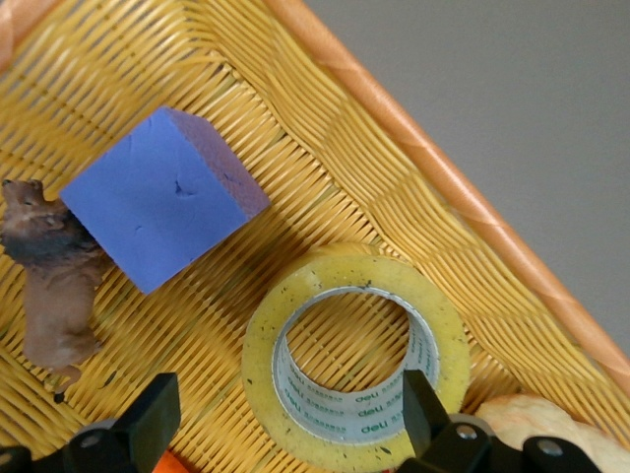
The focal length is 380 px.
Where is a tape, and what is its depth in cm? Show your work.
Location: (338, 431)
Opposite edges: (273, 439), (430, 282)
Apparent span = √((430 − 273)² + (439 − 282)²) = 222 px
Actual span ≈ 11.1 cm
Distance from the camera = focal length × actual span / apparent span = 380 × 11.1 / 222 = 19.0 cm
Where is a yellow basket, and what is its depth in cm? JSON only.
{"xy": [346, 168], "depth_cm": 20.2}
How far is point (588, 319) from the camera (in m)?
0.162
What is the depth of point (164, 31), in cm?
19.3
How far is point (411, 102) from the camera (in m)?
0.226
